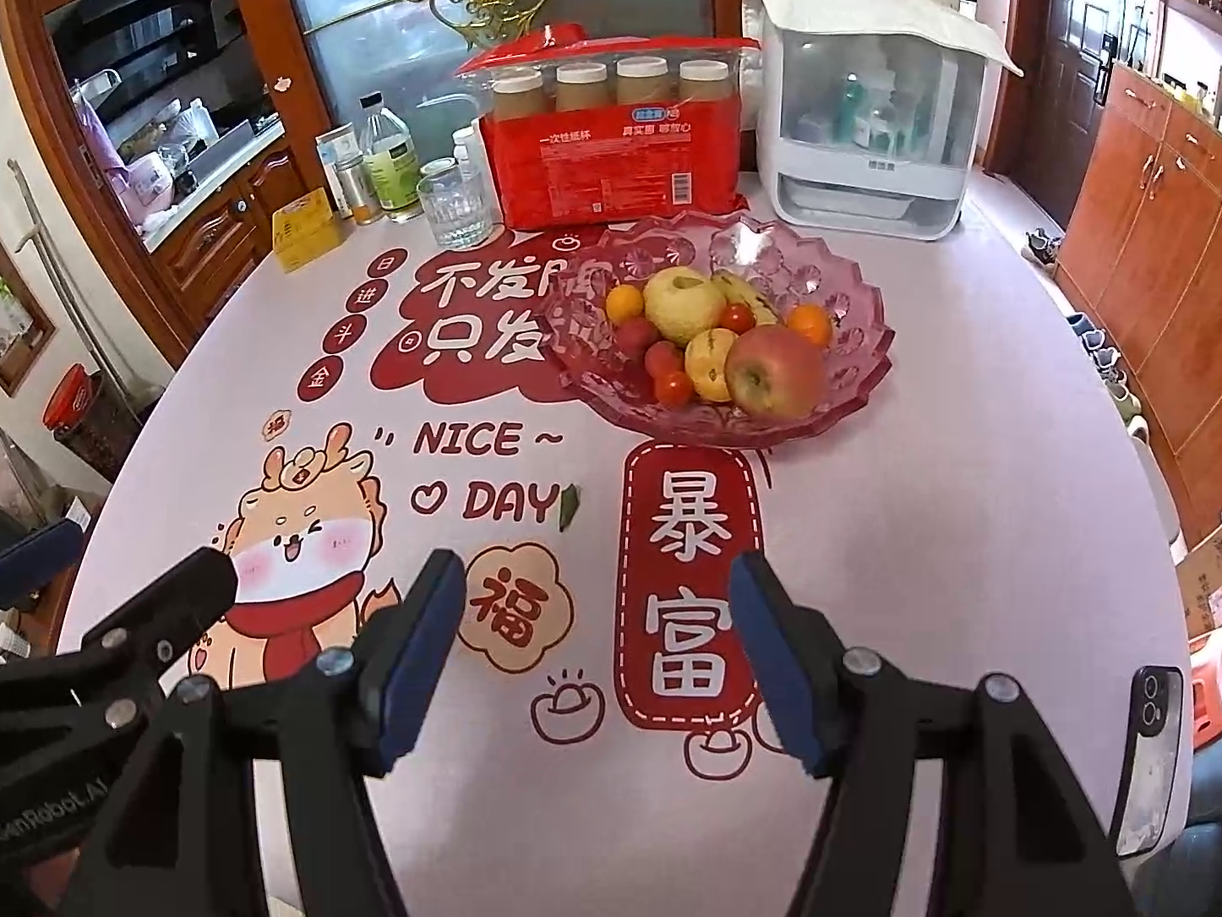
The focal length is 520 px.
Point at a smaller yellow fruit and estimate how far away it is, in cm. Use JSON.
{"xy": [711, 363], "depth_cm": 36.3}
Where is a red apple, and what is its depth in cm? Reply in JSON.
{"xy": [772, 370], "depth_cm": 30.8}
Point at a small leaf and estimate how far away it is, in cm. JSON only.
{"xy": [570, 506], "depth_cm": 35.6}
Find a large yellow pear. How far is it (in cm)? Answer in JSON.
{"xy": [683, 305], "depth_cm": 39.2}
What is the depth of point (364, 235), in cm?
66.9
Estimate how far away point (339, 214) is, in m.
0.717
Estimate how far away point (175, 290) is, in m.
1.056
